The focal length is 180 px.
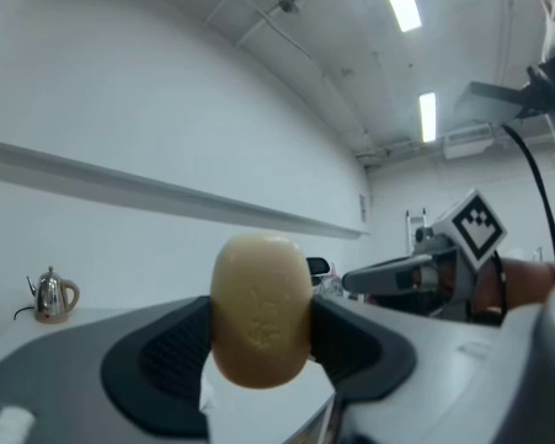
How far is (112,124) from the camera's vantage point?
626 mm

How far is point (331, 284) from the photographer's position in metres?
1.575

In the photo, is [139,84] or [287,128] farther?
[287,128]

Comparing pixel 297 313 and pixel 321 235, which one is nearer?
pixel 297 313

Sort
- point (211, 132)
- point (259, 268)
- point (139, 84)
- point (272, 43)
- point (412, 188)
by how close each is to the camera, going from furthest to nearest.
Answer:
point (412, 188), point (272, 43), point (211, 132), point (139, 84), point (259, 268)

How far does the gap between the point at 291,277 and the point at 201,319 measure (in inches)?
1.85

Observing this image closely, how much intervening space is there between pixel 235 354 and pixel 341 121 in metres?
3.162

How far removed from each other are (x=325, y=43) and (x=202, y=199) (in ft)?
6.977

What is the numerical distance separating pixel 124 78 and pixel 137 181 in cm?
60.4

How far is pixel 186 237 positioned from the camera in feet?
3.480

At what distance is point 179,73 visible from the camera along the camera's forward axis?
0.897 m

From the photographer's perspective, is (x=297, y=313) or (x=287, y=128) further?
(x=287, y=128)

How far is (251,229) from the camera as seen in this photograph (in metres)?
1.477

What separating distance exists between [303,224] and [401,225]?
270.6cm

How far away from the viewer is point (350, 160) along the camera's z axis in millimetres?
3262

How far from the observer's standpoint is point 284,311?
8.2 centimetres

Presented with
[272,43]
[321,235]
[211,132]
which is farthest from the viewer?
[321,235]

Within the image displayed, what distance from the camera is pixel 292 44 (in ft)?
4.225

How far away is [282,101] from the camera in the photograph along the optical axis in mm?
1776

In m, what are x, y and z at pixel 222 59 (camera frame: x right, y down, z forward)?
(-0.433, -1.357, 1.178)

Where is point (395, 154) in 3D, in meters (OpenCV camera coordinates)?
(2.543, -1.395, 3.511)

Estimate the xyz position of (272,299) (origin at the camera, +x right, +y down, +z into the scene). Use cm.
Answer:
(-0.2, 3.5, 8.2)

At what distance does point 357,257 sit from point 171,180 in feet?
11.188
